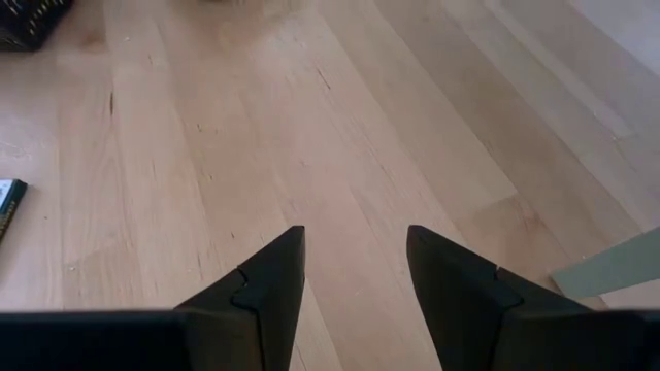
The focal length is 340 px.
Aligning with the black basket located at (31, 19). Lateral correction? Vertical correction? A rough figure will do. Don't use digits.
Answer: Eleven inches left, then four inches up.
